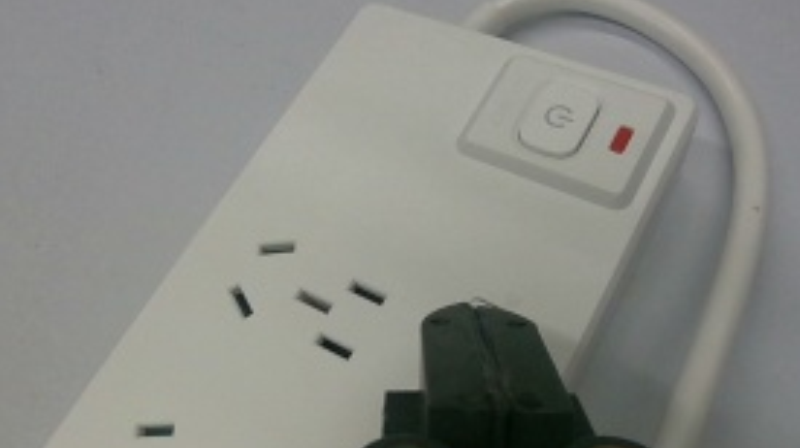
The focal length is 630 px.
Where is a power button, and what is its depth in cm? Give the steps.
Position in the image: (562, 112)
Endpoints: (531, 105), (586, 132)
Size in pixels = sqrt((586 - 531)**2 + (132 - 105)**2) = 61 px
Actual size ~ 1.3 cm
Distance from the camera = focal length * actual size / size in pixels = 630 * 1.3 / 61 = 13.4 cm
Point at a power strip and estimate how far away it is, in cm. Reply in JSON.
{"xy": [452, 181], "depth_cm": 13.4}
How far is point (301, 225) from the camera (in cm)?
13.6
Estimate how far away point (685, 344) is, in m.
0.138
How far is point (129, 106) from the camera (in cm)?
19.3
